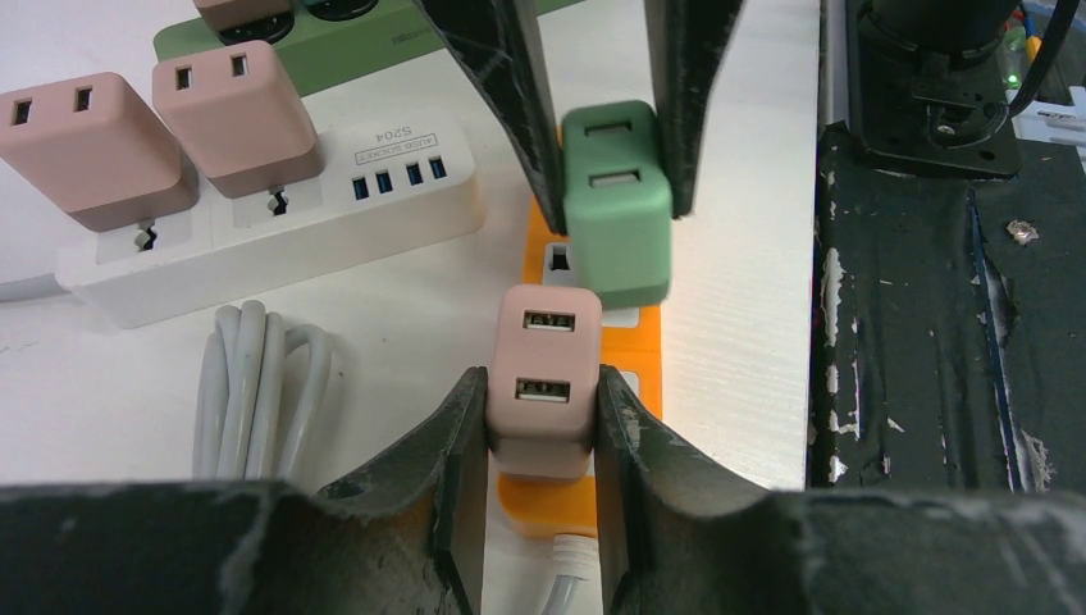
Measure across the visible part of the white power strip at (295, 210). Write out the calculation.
True span ≈ 15.7 cm
Opposite edges: (56, 278), (473, 160)
Span in the image = sqrt((473 - 56)^2 + (278 - 160)^2) = 433 px
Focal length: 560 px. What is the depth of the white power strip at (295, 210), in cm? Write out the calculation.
Depth = focal length * true span / span in the image = 560 * 15.7 / 433 = 20.3 cm
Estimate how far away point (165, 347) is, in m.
0.217
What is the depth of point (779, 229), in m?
0.242
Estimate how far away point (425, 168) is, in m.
0.221
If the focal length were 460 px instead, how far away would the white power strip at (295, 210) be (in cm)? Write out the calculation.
Depth = focal length * true span / span in the image = 460 * 15.7 / 433 = 16.7 cm
